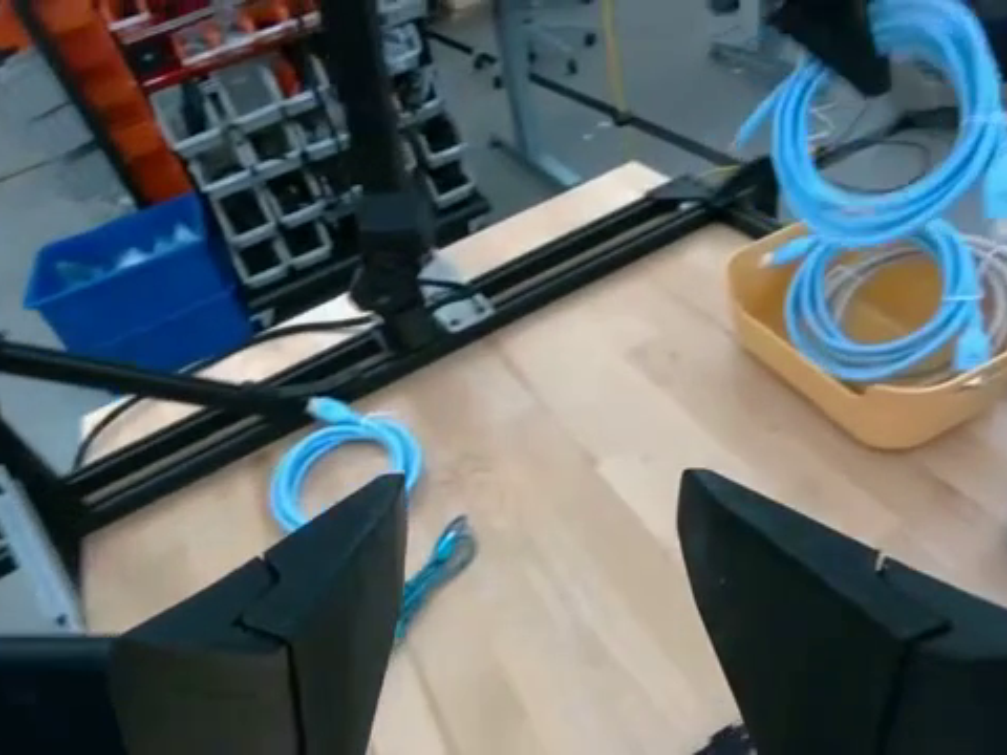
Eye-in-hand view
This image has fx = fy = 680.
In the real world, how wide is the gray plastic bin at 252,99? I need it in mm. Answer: 169
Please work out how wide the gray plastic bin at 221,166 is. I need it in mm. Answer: 183
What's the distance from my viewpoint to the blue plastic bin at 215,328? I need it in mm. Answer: 2220
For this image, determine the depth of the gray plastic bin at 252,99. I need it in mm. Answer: 2029
